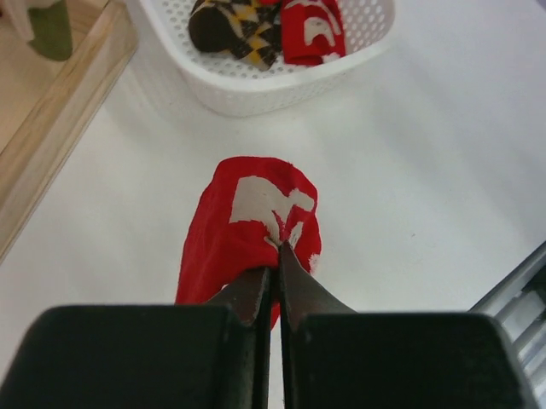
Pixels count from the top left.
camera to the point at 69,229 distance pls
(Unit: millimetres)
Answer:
293mm
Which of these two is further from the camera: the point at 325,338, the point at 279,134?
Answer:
The point at 279,134
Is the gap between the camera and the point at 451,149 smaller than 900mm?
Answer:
Yep
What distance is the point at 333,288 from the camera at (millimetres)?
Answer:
317mm
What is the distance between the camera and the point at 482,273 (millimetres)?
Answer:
349mm
